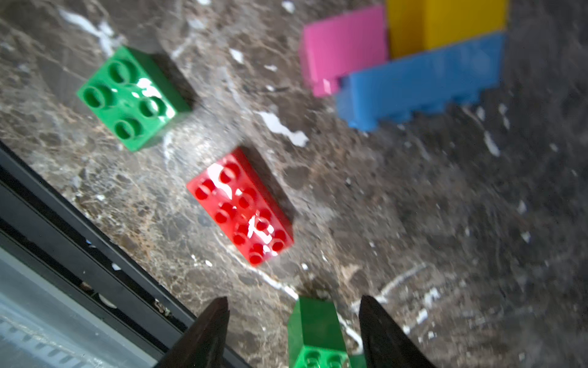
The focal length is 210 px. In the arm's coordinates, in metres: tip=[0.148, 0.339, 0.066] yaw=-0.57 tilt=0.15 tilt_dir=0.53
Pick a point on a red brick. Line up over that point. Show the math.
Red brick: pixel (240, 206)
Spot straight below the gripper: (287, 237)
Error right in the image ≈ -0.027 m
Error up in the image ≈ 0.034 m
Image right, in the arm's axes = (cos(yaw), sin(yaw)) = (cos(-0.57), sin(-0.57)) = (0.842, -0.540)
Image up, in the arm's axes = (-sin(yaw), cos(yaw)) = (0.540, 0.842)
Move = error right × image right + error up × image up = -0.027 × (0.842, -0.540) + 0.034 × (0.540, 0.842) = (-0.004, 0.043) m
Goal = tip + move = (0.148, 0.339) + (-0.004, 0.043) = (0.144, 0.382) m
Length of the move = √((-0.004)² + 0.043²) = 0.043 m
Lined up to begin with (within 0.02 m)? 0.043 ≥ 0.02, so no
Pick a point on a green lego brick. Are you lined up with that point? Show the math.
Green lego brick: pixel (313, 328)
Spot straight below the gripper: (287, 237)
Error right in the image ≈ 0.017 m
Error up in the image ≈ -0.054 m
Image right, in the arm's axes = (cos(yaw), sin(yaw)) = (cos(-0.57), sin(-0.57)) = (0.842, -0.540)
Image up, in the arm's axes = (-sin(yaw), cos(yaw)) = (0.540, 0.842)
Move = error right × image right + error up × image up = 0.017 × (0.842, -0.540) + (-0.054) × (0.540, 0.842) = (-0.015, -0.055) m
Goal = tip + move = (0.148, 0.339) + (-0.015, -0.055) = (0.133, 0.284) m
Length of the move = √((-0.015)² + (-0.055)²) = 0.057 m
Lined up (within 0.02 m)? 0.057 ≥ 0.02, so no
